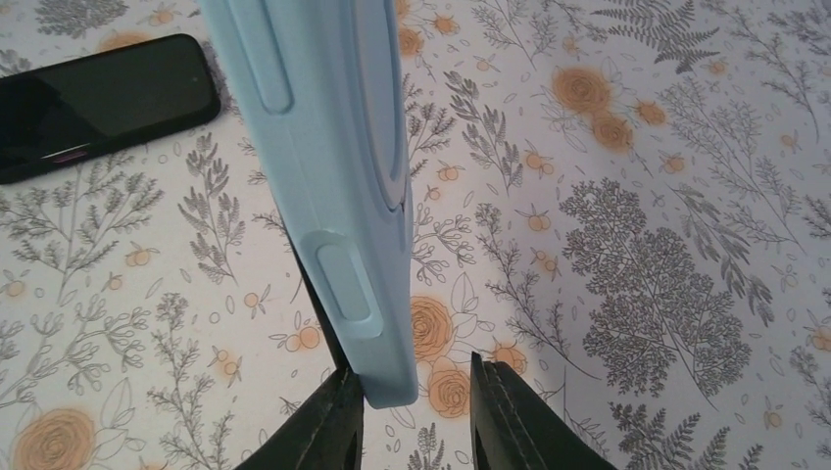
1. Looking at this image, if the gripper moves 6 inches forward, will the fingertips travel beyond the black phone at <93, 105>? Yes or no?
no
2. Suppose the gripper slides to the right. Is it moving toward the black phone at <93, 105>? Yes or no?
no
3. Would you say the soft light-blue case at <307, 51> sits to the right of the claw? Yes or no?
no
4. When the black phone at <93, 105> is moved over to the soft light-blue case at <307, 51>, does it end up farther from the camera or closer to it?
closer
